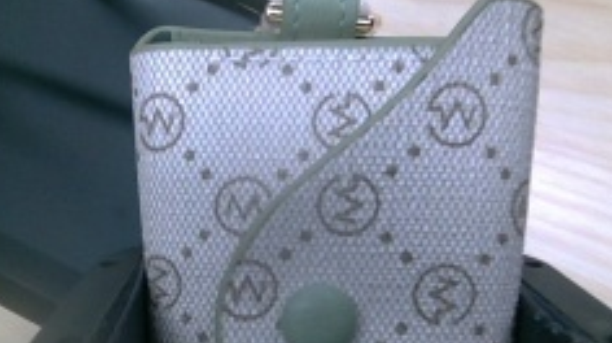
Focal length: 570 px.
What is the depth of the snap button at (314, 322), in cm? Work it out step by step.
Actual span ≈ 1.1 cm
Edges: (278, 322), (356, 322)
Apparent span = 356 − 278 = 78 px
Depth = focal length × actual span ÷ apparent span = 570 × 1.1 ÷ 78 = 8.0 cm
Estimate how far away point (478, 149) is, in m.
0.07
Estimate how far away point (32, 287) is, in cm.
25.1
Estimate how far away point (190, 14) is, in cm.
23.6
